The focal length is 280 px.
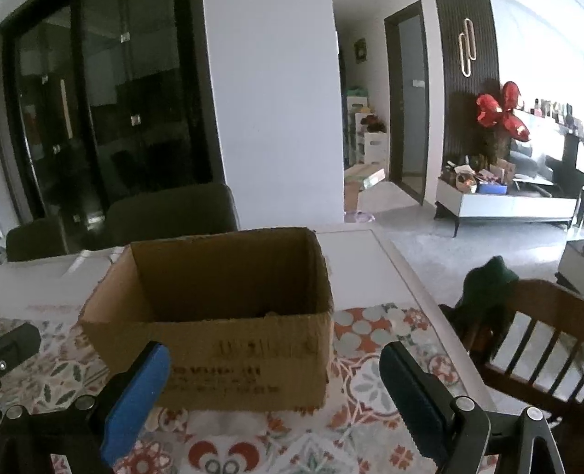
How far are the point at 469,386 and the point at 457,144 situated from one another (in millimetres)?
2382

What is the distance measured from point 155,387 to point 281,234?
0.246 meters

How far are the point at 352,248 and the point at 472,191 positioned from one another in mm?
1826

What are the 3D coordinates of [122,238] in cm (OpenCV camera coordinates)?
(-44.9, -0.3, 66.0)

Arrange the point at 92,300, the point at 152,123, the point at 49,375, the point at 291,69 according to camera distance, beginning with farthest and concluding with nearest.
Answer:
1. the point at 152,123
2. the point at 291,69
3. the point at 49,375
4. the point at 92,300

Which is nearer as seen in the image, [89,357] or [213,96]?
[89,357]

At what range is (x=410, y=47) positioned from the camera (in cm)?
244.9

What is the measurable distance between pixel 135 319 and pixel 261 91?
116.9 cm

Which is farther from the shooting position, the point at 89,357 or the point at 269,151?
the point at 269,151

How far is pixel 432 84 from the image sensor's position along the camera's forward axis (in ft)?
6.548

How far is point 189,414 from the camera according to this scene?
260 mm

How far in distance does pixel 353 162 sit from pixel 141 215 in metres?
3.156

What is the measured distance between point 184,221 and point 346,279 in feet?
1.403

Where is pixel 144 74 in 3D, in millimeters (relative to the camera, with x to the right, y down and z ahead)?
(-734, -861, 1145)

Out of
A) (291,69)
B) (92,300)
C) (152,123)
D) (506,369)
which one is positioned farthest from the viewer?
(152,123)

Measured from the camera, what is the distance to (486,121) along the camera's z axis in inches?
72.78

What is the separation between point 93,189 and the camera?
139.5 cm

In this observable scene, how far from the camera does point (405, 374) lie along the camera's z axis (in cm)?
8.3

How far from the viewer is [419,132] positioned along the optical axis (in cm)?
286.2

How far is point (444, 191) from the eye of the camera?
2093 millimetres

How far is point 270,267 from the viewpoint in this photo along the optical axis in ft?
1.115

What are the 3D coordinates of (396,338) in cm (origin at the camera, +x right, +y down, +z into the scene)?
(14.4, 13.4, 35.1)

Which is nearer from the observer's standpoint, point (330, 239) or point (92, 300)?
point (92, 300)
